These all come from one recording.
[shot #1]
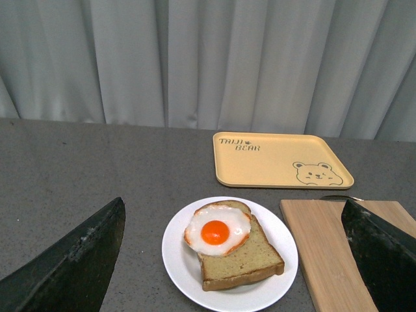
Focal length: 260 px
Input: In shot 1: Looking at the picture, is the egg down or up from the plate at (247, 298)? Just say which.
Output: up
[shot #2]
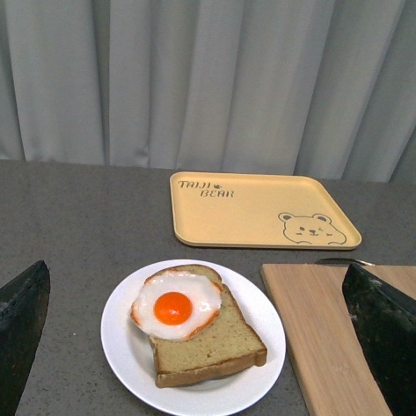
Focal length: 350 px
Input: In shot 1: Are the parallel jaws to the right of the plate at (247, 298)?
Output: no
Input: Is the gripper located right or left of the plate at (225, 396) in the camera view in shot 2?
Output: left
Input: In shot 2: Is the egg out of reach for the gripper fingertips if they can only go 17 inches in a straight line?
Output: no
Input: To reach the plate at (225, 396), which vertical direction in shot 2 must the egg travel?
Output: down
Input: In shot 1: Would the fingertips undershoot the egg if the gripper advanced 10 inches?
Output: no
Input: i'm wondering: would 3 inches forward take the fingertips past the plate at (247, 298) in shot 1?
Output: no
